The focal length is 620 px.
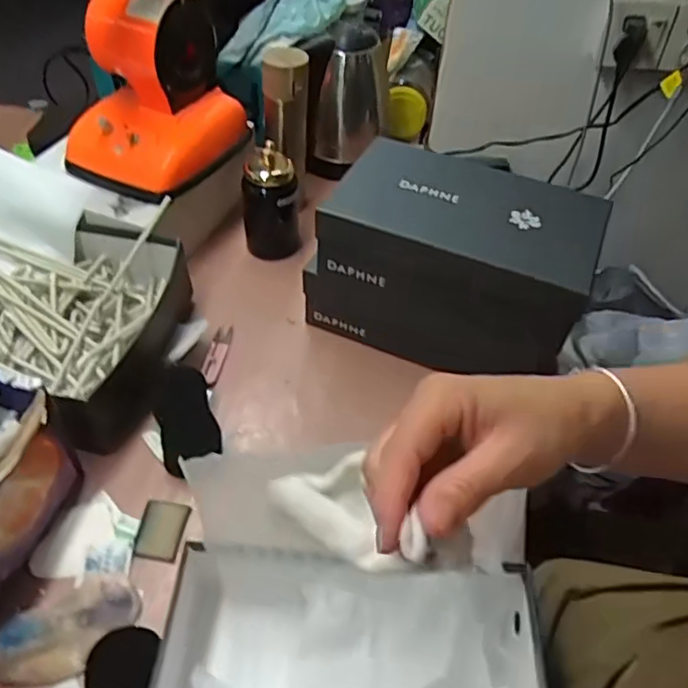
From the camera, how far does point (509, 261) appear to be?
62.4cm

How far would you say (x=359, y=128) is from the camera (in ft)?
3.350

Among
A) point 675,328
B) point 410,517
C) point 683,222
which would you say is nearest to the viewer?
point 410,517

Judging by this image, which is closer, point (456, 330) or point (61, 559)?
point (61, 559)

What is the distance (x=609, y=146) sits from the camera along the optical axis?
3.146ft

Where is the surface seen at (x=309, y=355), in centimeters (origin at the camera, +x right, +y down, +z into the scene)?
(-4.5, 1.5, 80.0)

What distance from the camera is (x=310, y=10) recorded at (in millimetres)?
1005

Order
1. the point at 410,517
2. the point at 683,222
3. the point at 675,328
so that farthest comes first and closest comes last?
the point at 683,222, the point at 675,328, the point at 410,517

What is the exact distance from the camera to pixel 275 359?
79.1cm

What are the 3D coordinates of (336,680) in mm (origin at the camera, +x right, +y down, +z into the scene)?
(-6, 271, 496)

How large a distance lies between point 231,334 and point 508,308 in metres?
0.354

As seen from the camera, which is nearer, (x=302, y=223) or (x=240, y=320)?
(x=240, y=320)

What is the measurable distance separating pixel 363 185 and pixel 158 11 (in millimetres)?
314

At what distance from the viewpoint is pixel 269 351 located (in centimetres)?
79.7

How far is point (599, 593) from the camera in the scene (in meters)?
0.562

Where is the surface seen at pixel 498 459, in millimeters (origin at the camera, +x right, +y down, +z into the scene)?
(68, 51, 274)

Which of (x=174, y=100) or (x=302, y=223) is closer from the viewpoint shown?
(x=174, y=100)

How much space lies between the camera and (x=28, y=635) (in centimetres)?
52.5

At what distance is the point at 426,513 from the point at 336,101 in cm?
81.8

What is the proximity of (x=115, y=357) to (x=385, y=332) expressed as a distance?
0.321 m

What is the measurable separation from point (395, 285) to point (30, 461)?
1.339ft

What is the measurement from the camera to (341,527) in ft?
1.087

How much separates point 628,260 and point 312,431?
0.685 meters
